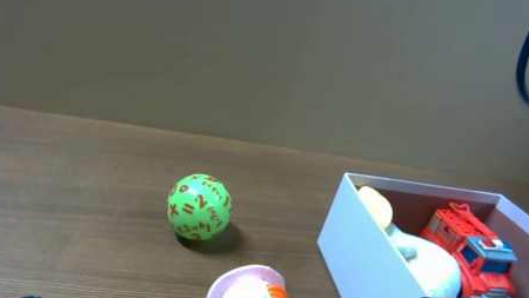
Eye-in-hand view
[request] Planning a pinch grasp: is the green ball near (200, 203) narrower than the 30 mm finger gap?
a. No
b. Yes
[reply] a. No
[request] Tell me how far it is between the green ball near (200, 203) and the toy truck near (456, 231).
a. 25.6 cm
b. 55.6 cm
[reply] a. 25.6 cm
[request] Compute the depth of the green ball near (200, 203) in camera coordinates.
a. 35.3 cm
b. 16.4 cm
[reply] a. 35.3 cm
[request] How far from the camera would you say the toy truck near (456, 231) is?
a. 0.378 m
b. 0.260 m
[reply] a. 0.378 m
